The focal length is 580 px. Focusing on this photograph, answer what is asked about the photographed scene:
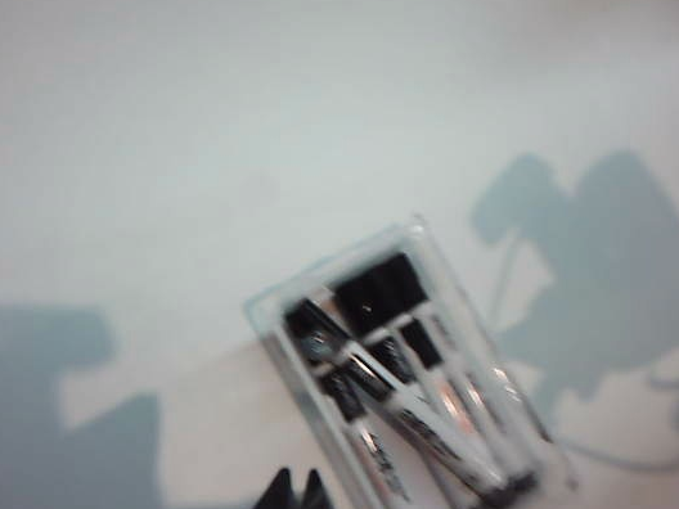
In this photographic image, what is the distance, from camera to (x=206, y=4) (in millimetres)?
350

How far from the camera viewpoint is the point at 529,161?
38.8 centimetres

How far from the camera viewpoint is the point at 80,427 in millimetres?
267

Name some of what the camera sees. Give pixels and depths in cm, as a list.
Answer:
- box (268,314): 30.6 cm

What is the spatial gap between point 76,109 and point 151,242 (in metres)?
0.081

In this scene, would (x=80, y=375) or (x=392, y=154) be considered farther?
(x=392, y=154)

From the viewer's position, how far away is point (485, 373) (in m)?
0.318

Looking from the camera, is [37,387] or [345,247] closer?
[37,387]

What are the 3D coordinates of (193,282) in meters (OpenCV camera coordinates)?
(-0.075, 0.014, 0.300)

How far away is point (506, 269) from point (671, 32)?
0.275 m

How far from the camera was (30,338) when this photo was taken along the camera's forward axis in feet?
0.891

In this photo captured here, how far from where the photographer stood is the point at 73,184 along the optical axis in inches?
11.72

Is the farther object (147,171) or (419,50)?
(419,50)

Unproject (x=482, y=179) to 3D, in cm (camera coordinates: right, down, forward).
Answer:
(9.2, -4.8, 37.3)

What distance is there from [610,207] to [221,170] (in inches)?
10.26

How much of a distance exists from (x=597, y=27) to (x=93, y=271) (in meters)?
0.397

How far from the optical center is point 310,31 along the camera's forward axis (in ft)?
1.202

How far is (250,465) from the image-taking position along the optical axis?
0.282 metres
